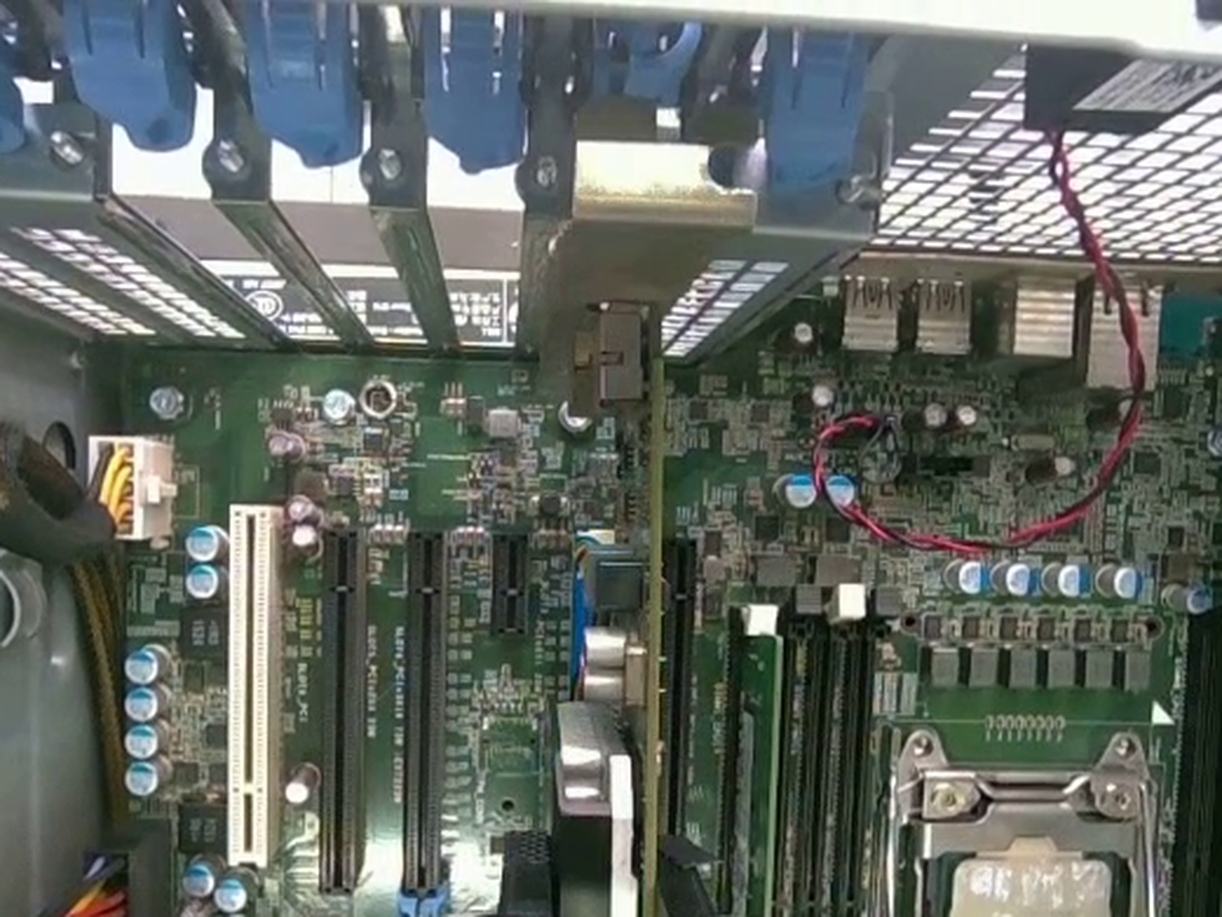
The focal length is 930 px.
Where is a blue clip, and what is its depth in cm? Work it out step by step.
Pixel: (313, 69)
Edges: (252, 86), (355, 74)
Span in pixels = √((355 - 252)² + (86 - 74)²) = 104 px
Physical span ≈ 1.2 cm
Distance = focal length · physical span / span in pixels = 930 · 1.2 / 104 = 10.7 cm
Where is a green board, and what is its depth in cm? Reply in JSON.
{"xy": [421, 467], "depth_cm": 23.0}
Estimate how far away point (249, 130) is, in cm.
11.7
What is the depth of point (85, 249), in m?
0.142
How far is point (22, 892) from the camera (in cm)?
19.6
